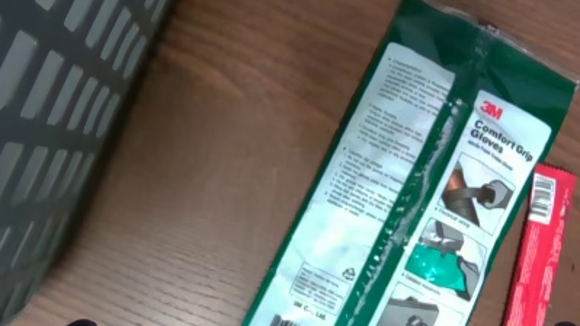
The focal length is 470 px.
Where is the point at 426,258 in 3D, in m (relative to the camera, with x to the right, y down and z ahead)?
(0.090, 0.062, 0.302)

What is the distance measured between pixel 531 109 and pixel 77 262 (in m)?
0.323

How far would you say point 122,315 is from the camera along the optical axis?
12.34 inches

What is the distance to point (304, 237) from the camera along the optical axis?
1.008ft

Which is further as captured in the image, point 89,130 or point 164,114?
point 164,114

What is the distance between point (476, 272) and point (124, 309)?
0.234 metres

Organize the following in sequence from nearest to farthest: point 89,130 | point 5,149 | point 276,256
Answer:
point 5,149
point 89,130
point 276,256

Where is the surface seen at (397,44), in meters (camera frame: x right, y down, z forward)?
(0.074, -0.081, 0.323)

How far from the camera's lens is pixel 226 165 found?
1.052 ft

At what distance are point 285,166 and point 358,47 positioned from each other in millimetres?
97

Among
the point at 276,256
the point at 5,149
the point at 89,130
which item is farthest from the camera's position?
the point at 276,256

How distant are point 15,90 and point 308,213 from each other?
7.38 inches

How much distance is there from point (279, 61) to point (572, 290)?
25.9 centimetres

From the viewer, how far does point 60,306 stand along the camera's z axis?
31.4 centimetres

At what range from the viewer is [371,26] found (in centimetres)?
32.9

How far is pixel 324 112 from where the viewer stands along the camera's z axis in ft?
1.062

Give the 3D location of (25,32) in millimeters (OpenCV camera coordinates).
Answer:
(-83, -41, 155)

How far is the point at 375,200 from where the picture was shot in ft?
1.010

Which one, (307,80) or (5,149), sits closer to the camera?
(5,149)

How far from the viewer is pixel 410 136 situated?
309 mm

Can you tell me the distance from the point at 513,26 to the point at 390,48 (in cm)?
9.3

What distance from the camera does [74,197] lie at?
0.271 m

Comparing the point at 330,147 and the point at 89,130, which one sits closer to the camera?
the point at 89,130
